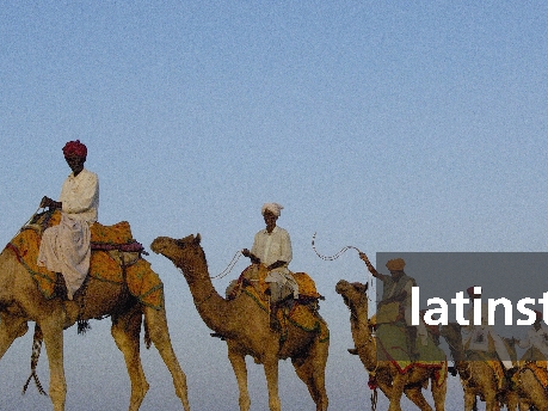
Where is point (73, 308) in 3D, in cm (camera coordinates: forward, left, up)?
(1489, 267, -138)

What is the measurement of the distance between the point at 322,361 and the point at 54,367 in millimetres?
4669

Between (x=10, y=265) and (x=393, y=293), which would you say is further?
(x=393, y=293)

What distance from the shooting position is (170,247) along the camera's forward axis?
15801mm

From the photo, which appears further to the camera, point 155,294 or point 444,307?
point 444,307

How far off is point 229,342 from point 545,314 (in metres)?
7.33

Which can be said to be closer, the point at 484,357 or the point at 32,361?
the point at 32,361

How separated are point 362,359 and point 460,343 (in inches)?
81.1

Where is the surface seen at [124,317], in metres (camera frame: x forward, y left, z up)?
(16.17, 2.16, -1.62)

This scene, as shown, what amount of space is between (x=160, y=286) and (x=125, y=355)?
1183 mm

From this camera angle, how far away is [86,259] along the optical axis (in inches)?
581

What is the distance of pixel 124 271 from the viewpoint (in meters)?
15.5

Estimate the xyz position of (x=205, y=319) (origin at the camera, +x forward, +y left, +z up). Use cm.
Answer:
(1604, 98, -165)

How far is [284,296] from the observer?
16401mm

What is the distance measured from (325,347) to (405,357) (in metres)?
1.33

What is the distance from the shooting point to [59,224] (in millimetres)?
14798

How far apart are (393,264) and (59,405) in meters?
6.36

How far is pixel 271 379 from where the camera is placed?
16169 mm

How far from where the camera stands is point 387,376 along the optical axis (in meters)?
18.6

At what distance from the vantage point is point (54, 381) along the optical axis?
14466mm

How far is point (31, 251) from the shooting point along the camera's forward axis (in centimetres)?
1461
